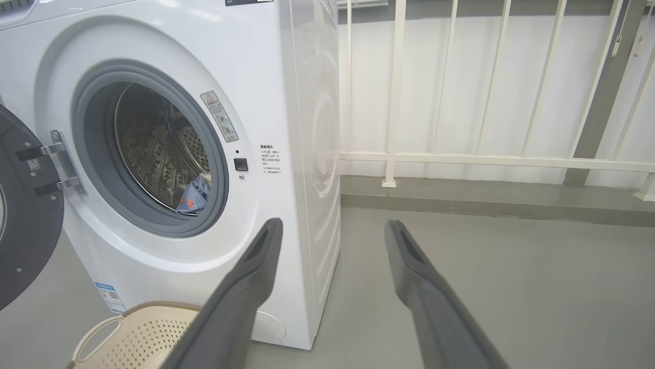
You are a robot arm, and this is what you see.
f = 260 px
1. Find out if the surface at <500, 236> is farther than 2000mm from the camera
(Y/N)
N
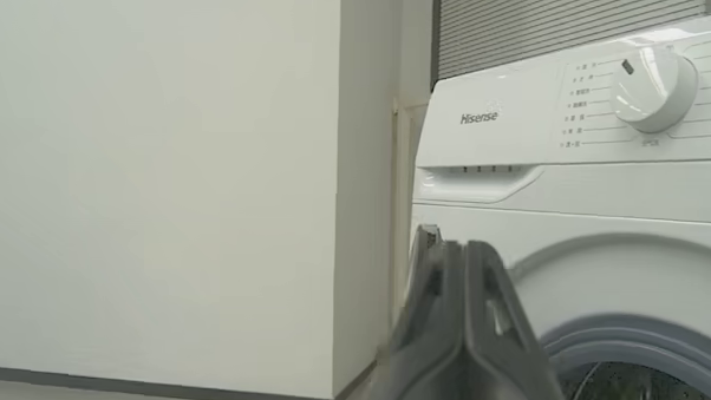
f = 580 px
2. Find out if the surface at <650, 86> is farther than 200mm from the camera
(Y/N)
Y
